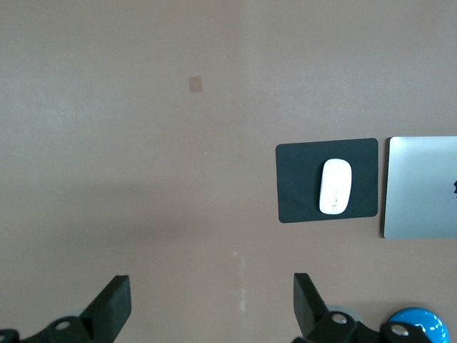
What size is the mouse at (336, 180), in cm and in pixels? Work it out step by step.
Actual span ≈ 11.5 cm
Opposite edges: (332, 214), (339, 158)
Span in pixels = √((339 − 332)² + (214 − 158)²) = 56 px
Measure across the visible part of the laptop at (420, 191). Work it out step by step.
Actual span ≈ 21.3 cm
Opposite edges: (420, 136), (420, 237)
Span in pixels = 237 − 136 = 101 px
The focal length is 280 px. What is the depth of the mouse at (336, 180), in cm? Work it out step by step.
Depth = focal length × actual span ÷ span in pixels = 280 × 11.5 ÷ 56 = 57.5 cm
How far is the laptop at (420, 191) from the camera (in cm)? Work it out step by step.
Depth = focal length × actual span ÷ span in pixels = 280 × 21.3 ÷ 101 = 59.0 cm
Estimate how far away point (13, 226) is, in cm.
56.8
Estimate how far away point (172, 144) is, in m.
0.548
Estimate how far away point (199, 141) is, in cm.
54.8
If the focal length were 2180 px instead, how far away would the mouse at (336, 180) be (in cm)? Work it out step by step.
Depth = focal length × actual span ÷ span in pixels = 2180 × 11.5 ÷ 56 = 447.7 cm
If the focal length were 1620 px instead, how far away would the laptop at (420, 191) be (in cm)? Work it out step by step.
Depth = focal length × actual span ÷ span in pixels = 1620 × 21.3 ÷ 101 = 341.6 cm
